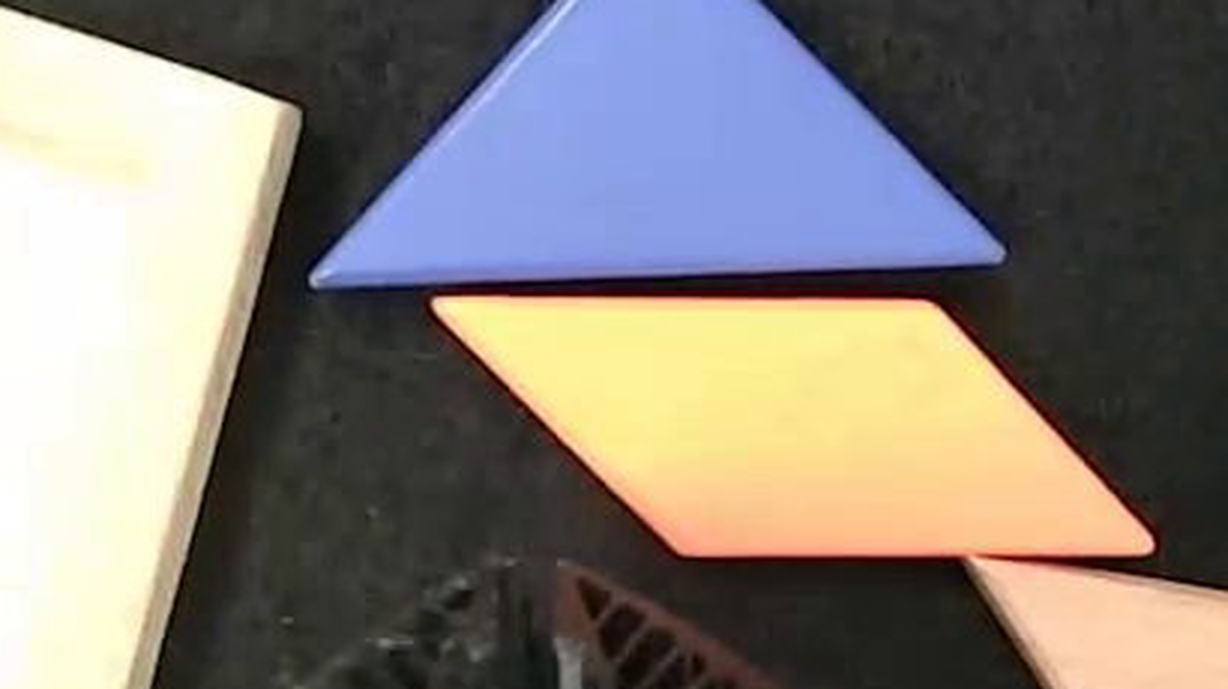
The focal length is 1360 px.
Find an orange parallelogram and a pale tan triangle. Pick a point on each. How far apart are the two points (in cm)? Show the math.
Orange parallelogram: pixel (795, 426), depth ≈ 13.4 cm
Pale tan triangle: pixel (1184, 666), depth ≈ 14.1 cm
Offset across the image ≈ 4.8 cm
Depth offset = 14.1 − 13.4 = 0.7 cm
Total distance = √(offset across the image² + depth offset²) = √(4.8² + 0.7²) = 4.9 cm
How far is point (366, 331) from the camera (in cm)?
14.0
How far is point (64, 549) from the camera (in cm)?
13.9
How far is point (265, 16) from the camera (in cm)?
13.4
